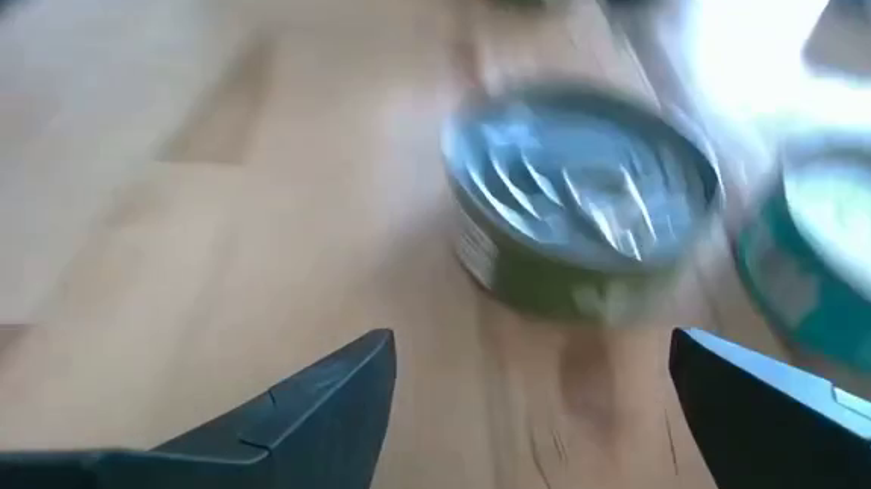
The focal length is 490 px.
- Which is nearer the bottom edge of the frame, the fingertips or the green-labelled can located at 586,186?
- the fingertips
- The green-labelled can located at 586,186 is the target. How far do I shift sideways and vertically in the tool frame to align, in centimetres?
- right: 1.8 centimetres, up: 2.4 centimetres
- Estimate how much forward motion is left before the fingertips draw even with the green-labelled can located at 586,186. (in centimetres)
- 5.8 centimetres
